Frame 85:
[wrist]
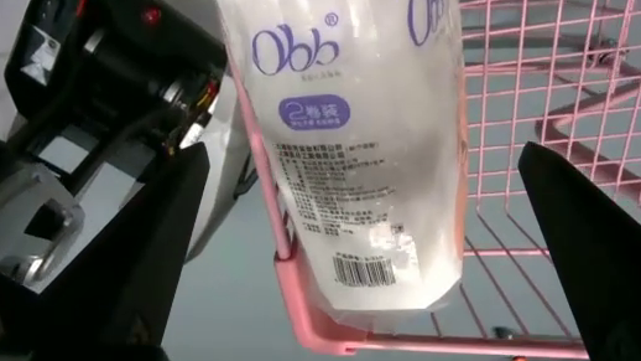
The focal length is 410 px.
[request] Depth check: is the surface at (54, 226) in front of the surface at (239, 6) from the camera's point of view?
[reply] Nope
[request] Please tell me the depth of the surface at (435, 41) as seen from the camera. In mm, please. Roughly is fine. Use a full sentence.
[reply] The surface at (435, 41) appears at a camera distance of 136 millimetres.
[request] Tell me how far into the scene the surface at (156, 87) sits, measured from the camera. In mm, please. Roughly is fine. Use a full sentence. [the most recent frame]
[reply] Along the camera's viewing axis, the surface at (156, 87) is 735 millimetres out.
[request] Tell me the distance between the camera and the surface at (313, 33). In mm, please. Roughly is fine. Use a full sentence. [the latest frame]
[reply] Looking through the camera, the surface at (313, 33) is about 122 millimetres away.
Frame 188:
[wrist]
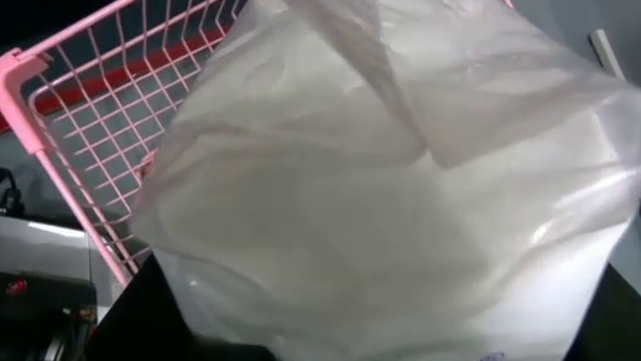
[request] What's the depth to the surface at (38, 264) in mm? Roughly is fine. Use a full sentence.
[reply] The estimated depth of the surface at (38, 264) from the camera is 777 millimetres.
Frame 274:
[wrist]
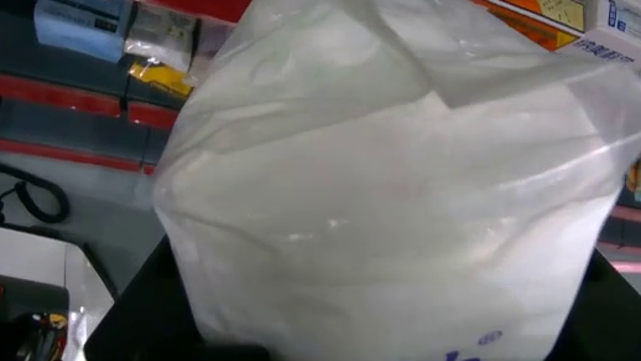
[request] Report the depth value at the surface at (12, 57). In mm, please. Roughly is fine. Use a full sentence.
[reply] Along the camera's viewing axis, the surface at (12, 57) is 626 millimetres out.
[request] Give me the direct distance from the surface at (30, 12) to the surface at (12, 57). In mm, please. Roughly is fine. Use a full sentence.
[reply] The distance from the surface at (30, 12) to the surface at (12, 57) is 79 millimetres.
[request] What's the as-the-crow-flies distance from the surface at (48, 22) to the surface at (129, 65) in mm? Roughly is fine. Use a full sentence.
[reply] The real-world distance between the surface at (48, 22) and the surface at (129, 65) is approximately 119 millimetres.
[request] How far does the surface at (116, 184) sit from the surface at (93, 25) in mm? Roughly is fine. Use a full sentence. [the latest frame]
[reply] As the crow flies, the surface at (93, 25) to the surface at (116, 184) is 508 millimetres.
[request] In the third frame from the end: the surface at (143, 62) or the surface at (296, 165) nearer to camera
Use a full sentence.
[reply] From the camera's viewpoint, the closer of the surface at (143, 62) and the surface at (296, 165) is the surface at (296, 165).
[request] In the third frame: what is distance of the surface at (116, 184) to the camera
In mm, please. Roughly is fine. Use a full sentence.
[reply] The distance from the camera to the surface at (116, 184) is 1037 millimetres.
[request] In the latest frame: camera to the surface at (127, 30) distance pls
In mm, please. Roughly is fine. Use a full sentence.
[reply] Measured from the camera, the surface at (127, 30) is 648 millimetres away.
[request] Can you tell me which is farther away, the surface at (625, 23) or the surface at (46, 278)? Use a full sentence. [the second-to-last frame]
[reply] In terms of distance to the camera, between the surface at (625, 23) and the surface at (46, 278) the larger belongs to the surface at (625, 23).
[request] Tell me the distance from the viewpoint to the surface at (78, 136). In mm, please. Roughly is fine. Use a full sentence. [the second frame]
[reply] The distance from the camera to the surface at (78, 136) is 955 millimetres.
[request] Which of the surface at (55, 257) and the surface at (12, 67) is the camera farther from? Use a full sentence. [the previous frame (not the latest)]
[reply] Of the pair the surface at (55, 257) and the surface at (12, 67), the one farther out is the surface at (55, 257).
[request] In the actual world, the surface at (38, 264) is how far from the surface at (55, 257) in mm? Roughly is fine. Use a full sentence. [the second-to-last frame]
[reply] The estimated distance from the surface at (55, 257) to the surface at (38, 264) is 30 millimetres.
